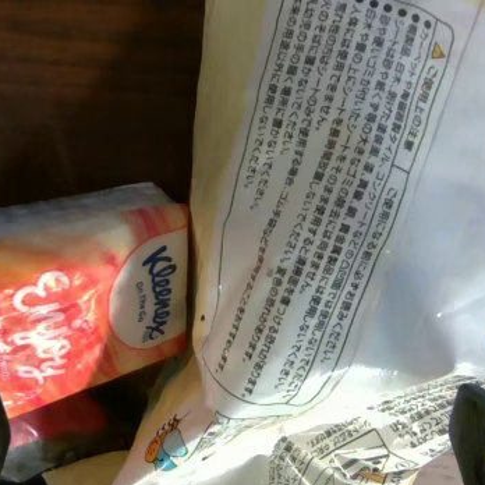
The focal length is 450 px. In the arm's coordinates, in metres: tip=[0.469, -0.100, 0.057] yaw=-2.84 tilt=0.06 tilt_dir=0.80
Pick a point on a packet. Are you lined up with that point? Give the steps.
Packet: at (22, 297)
Spot straight below the gripper: (228, 406)
Error right in the image ≈ -0.048 m
Error up in the image ≈ 0.017 m
Image right, in the arm's axes = (cos(yaw), sin(yaw)) = (cos(-2.84), sin(-2.84)) = (-0.955, -0.297)
Image up, in the arm's axes = (-sin(yaw), cos(yaw)) = (0.297, -0.955)
Move = error right * image right + error up * image up = -0.048 * (-0.955, -0.297) + 0.017 * (0.297, -0.955) = (0.051, -0.002) m
Target = tip + move = (0.469, -0.100) + (0.051, -0.002) = (0.520, -0.102) m
Length of the move = sqrt(0.051^2 + (-0.002)^2) = 0.051 m
Lined up (within 0.02 m)? 0.051 >= 0.02, so no
